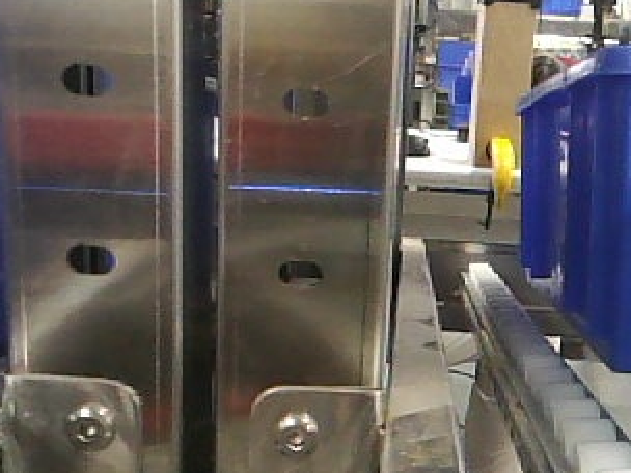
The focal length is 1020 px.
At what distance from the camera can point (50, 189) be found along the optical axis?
287mm

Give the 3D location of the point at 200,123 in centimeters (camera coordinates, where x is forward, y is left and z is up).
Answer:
(29.0, 3.2, 3.1)

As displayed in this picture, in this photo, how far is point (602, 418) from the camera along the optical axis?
0.488 m

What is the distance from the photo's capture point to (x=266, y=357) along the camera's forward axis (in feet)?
0.975

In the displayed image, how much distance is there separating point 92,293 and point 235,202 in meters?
0.047

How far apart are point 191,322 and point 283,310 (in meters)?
0.027

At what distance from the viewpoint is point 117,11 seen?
0.275 metres

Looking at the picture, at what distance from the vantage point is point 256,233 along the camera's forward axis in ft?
0.950

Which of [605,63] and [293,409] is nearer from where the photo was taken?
[293,409]

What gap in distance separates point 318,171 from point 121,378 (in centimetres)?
8.2

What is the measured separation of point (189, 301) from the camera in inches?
11.65

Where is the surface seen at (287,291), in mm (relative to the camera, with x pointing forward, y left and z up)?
(292, 8, -16)

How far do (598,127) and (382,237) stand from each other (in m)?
0.302

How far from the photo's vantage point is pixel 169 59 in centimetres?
27.7

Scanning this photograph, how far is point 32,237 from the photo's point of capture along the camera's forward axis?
290mm

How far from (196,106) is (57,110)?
1.42 inches

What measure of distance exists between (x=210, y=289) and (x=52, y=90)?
0.071 m

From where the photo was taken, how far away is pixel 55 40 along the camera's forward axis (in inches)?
10.93

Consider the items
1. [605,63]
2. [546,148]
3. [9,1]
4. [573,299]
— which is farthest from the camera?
[546,148]

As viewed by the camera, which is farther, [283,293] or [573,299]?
[573,299]

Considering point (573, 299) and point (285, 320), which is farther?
point (573, 299)

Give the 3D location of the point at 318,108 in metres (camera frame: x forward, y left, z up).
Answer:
(0.281, -0.001, 0.035)

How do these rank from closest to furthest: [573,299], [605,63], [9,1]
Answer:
[9,1] → [605,63] → [573,299]
